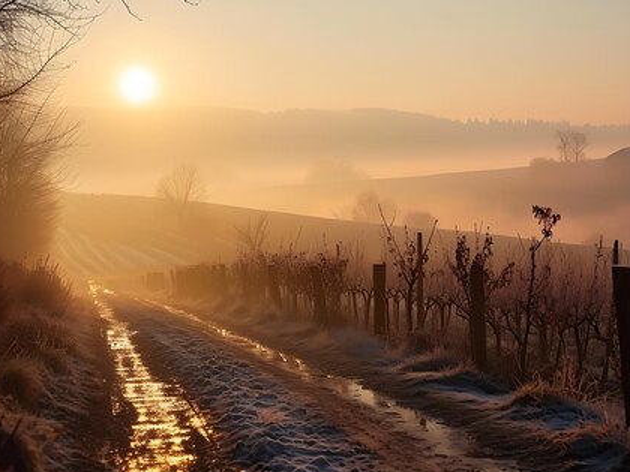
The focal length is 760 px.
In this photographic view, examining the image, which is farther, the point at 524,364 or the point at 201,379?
the point at 524,364

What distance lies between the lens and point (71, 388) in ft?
35.4

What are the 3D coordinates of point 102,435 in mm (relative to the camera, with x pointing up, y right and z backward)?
(-2264, -2408, -8457)

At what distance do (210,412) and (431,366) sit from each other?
5.37 metres

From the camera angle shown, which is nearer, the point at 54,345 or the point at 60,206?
the point at 54,345

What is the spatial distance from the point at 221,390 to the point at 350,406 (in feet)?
6.87

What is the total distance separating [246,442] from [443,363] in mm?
6699

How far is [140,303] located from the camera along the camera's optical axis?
4057 cm

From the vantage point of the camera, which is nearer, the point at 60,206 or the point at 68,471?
the point at 68,471

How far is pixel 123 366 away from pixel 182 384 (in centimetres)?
281

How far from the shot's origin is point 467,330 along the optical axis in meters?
26.7

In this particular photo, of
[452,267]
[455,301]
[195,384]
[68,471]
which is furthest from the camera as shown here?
[455,301]

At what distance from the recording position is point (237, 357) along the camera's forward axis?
15.5m

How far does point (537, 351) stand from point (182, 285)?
94.1ft

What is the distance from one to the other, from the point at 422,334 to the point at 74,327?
30.1 feet

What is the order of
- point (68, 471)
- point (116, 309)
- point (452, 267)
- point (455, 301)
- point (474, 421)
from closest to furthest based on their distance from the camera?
point (68, 471), point (474, 421), point (452, 267), point (455, 301), point (116, 309)

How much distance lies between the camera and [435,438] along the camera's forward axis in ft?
28.8

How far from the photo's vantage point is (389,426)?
30.5 ft

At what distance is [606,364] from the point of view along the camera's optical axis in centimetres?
2070

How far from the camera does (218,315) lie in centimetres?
2998

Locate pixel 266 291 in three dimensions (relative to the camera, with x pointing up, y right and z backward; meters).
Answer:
(-2.84, -2.49, -38.58)

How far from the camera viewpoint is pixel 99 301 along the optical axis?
4196cm

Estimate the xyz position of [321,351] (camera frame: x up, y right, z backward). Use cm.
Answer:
(-269, 16, -1760)
